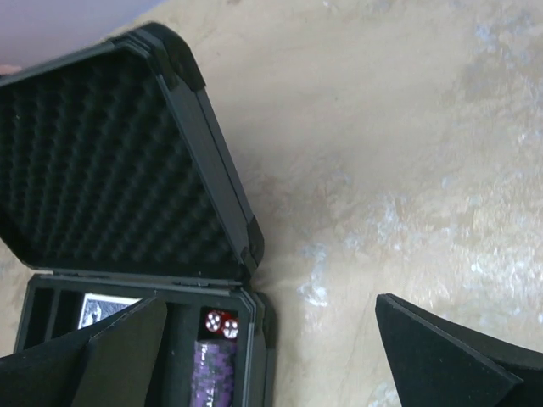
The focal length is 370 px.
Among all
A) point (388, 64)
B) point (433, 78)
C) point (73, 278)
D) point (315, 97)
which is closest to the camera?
point (433, 78)

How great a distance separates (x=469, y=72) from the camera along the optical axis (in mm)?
324

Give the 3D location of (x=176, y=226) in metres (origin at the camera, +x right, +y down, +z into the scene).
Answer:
(-0.086, 0.021, 0.337)

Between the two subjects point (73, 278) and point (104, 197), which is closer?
point (104, 197)

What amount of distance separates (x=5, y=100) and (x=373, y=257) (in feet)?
1.136

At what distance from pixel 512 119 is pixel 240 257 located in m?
0.250

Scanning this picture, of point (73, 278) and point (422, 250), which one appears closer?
point (422, 250)

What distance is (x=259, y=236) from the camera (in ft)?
1.058

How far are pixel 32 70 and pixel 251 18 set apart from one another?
27.7cm

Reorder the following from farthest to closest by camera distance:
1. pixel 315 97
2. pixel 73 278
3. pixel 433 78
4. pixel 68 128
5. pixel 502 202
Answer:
pixel 73 278 > pixel 315 97 > pixel 433 78 > pixel 68 128 > pixel 502 202

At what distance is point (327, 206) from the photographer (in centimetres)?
35.8

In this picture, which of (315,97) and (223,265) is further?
(315,97)

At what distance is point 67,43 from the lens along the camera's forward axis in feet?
2.025

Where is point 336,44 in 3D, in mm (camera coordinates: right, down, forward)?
(70, -171, 396)

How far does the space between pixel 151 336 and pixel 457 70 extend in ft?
1.101

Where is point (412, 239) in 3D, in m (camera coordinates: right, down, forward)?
(0.122, 0.031, 0.314)

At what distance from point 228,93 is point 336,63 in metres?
0.136

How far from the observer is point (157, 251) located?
36.6cm

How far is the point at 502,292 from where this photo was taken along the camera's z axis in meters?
0.275

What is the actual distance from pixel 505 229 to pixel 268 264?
0.690 feet

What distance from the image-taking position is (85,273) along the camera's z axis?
417 mm

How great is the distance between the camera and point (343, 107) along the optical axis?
375mm

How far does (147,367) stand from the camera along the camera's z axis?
0.121 meters
